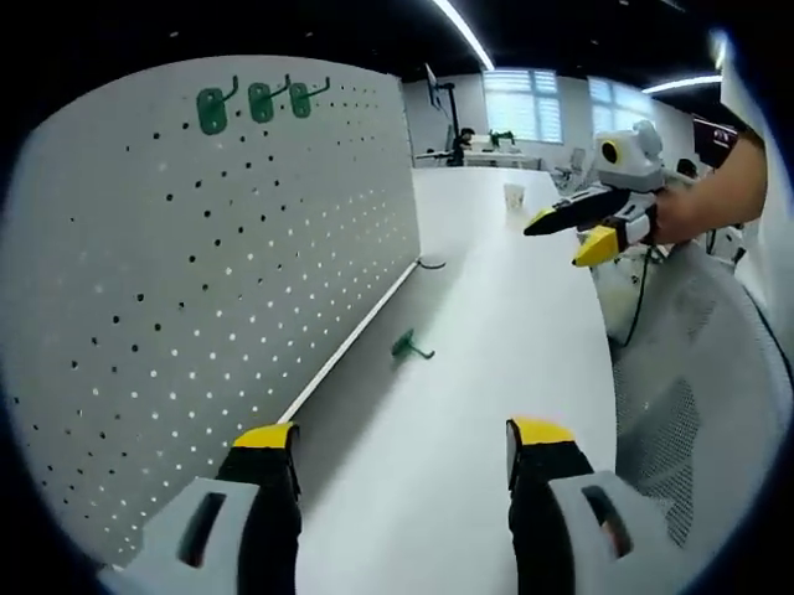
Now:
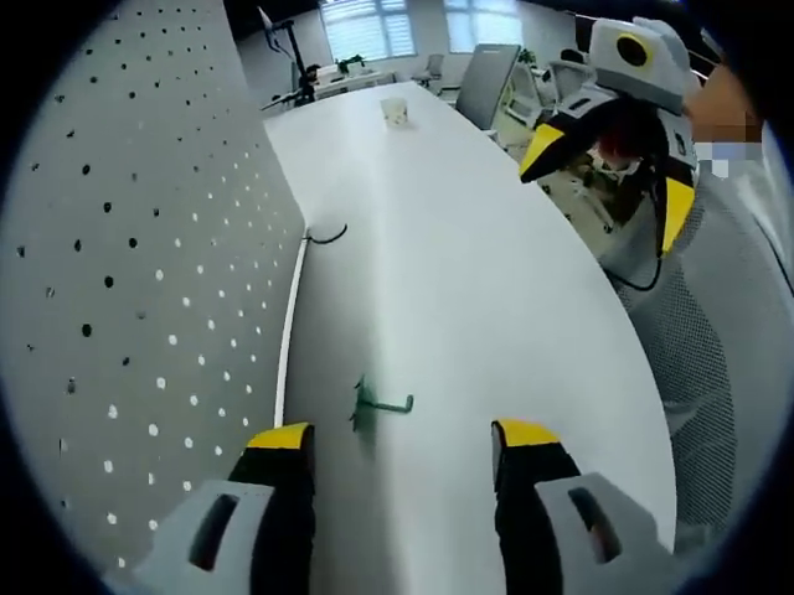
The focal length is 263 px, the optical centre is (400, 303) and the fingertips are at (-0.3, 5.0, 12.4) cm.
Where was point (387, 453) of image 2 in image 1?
[406, 373]
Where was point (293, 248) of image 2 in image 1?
[404, 264]
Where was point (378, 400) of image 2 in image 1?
[415, 345]
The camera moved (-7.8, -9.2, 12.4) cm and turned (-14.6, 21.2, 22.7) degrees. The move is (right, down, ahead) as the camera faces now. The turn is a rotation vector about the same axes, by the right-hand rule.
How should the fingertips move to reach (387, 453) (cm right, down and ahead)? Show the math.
Same point in image 1: (406, 373)
Lens distortion: too large to triangulate
Estimated depth ≈ 17.4 cm
Right of the camera ≈ -1.0 cm
Down from the camera ≈ 11.2 cm
Offset = (right, down, depth) - fingertips = (-1.0, 11.2, 17.4) - (-0.3, 5.0, 12.4) = (-0.7, 6.2, 5.0) cm
If I closed now, would that point be between the fingertips? no
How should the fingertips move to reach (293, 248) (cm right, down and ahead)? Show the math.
Same point in image 1: (404, 264)
Lens distortion: too large to triangulate
Estimated depth ≈ 28.9 cm
Right of the camera ≈ -12.7 cm
Down from the camera ≈ -6.5 cm
Offset = (right, down, depth) - fingertips = (-12.7, -6.5, 28.9) - (-0.3, 5.0, 12.4) = (-12.4, -11.5, 16.5) cm
If I closed now, would that point be between the fingertips? no
